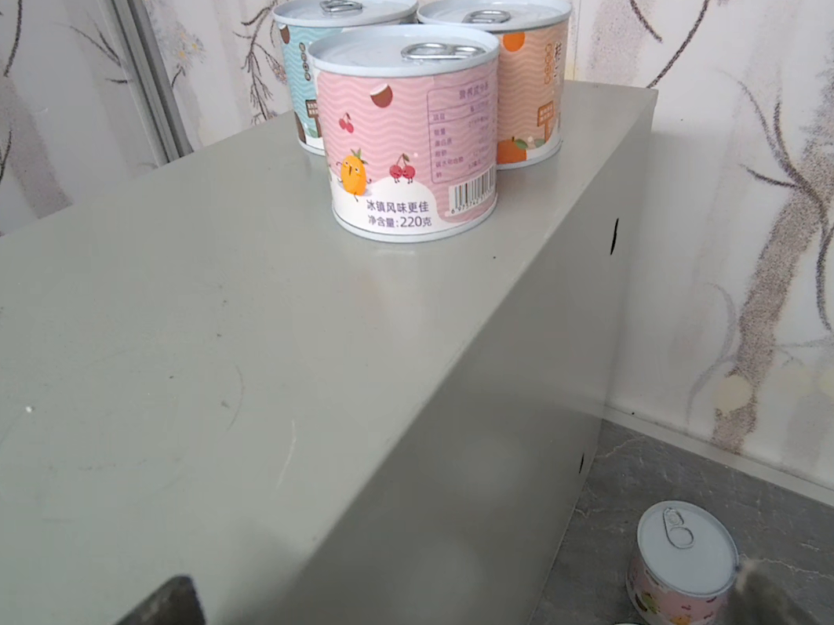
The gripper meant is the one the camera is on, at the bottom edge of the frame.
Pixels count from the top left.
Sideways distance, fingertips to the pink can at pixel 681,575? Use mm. 169 to the right
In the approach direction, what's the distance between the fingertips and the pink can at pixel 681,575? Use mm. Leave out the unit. 212
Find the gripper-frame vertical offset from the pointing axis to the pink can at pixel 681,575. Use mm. 265 down
